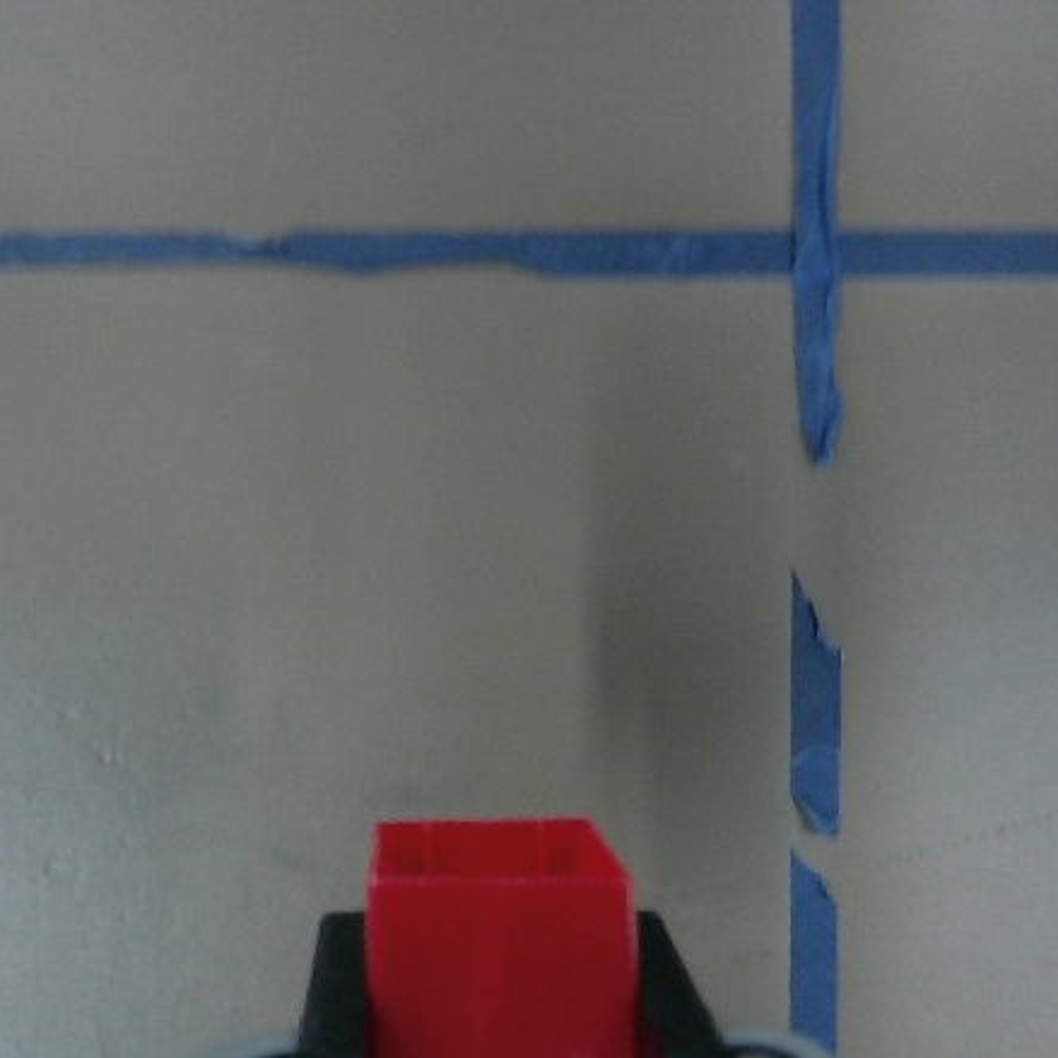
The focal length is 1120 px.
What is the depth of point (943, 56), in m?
0.22
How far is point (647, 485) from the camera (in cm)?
22.7
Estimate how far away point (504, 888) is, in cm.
13.5
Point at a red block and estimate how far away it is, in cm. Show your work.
Position in the image: (502, 926)
Opposite edges: (369, 988), (637, 988)
Size in the image = 637 - 369 = 268 px
True size ≈ 3.2 cm
Distance from the camera = focal length · true size / size in the image = 1120 · 3.2 / 268 = 13.4 cm
